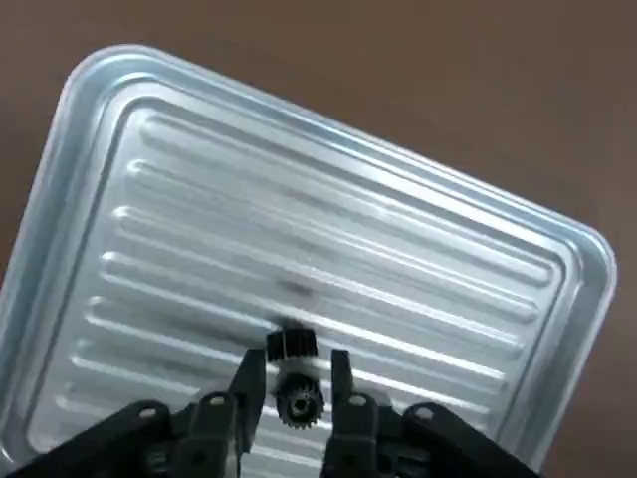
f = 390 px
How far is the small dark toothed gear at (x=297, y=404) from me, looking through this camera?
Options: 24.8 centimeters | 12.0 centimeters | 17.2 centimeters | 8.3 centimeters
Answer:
17.2 centimeters
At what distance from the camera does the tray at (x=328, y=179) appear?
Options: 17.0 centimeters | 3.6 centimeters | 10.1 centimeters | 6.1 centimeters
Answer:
17.0 centimeters
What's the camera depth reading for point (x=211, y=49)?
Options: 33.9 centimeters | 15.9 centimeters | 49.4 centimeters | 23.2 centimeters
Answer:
15.9 centimeters
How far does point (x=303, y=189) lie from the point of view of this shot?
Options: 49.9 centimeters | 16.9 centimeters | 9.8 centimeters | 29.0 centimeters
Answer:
16.9 centimeters
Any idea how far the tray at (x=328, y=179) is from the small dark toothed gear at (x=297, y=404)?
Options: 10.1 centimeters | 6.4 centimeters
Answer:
10.1 centimeters
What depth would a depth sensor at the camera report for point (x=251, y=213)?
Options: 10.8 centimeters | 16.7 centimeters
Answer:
16.7 centimeters
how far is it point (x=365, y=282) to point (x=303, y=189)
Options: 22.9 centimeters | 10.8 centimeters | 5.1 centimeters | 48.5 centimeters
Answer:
5.1 centimeters
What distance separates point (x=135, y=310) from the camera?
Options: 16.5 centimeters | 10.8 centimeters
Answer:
16.5 centimeters
